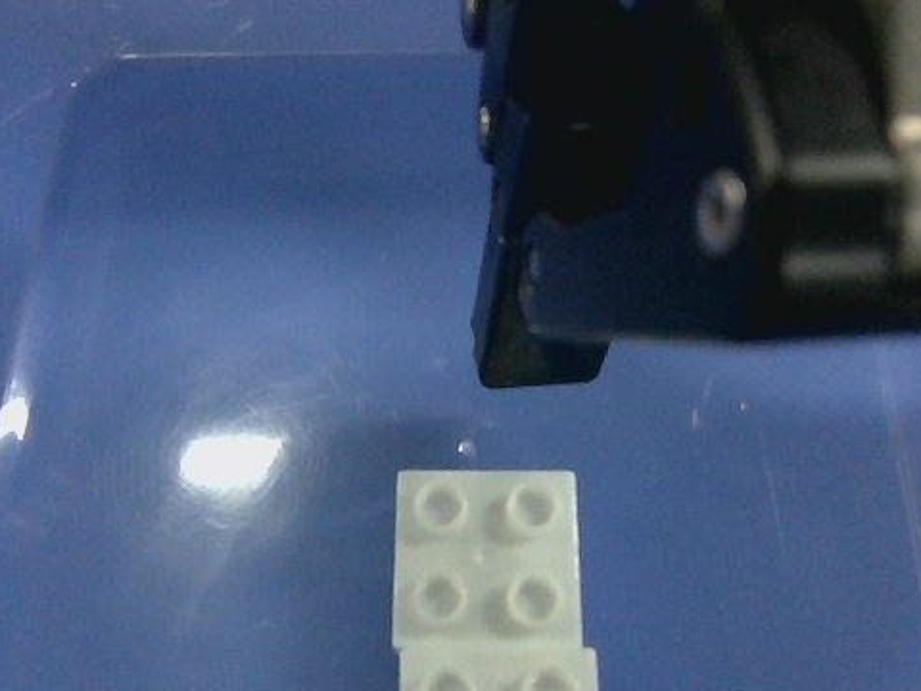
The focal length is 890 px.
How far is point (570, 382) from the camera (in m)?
0.157
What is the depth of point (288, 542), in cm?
17.8
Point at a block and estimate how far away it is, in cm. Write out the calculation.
Position in the image: (486, 542)
Endpoints: (396, 559), (576, 559)
Size in pixels = 576 - 396 = 180 px
Real size: about 3.1 cm
Distance = focal length * real size / size in pixels = 890 * 3.1 / 180 = 15.3 cm
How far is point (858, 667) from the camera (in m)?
0.164
